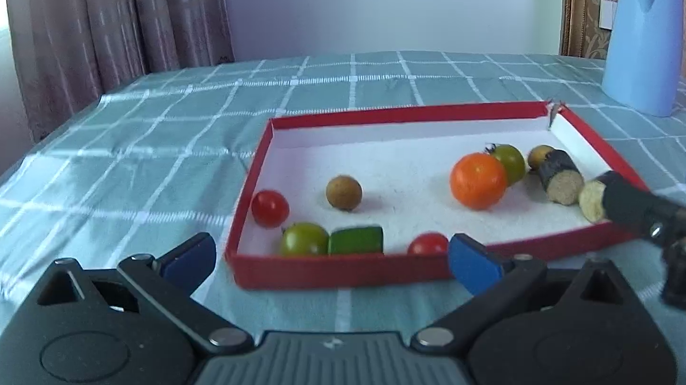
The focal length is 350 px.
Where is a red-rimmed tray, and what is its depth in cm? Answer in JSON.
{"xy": [295, 273], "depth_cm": 19.1}
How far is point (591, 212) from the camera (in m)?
0.221
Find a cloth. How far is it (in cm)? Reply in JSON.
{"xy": [153, 154], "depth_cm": 37.3}
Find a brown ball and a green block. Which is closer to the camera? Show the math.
Brown ball: at (343, 192), depth ~ 25.9 cm
Green block: at (357, 240), depth ~ 19.8 cm
Depths: 19.8 < 25.9
Answer: green block
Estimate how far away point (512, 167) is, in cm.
26.1
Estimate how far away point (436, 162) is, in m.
0.315
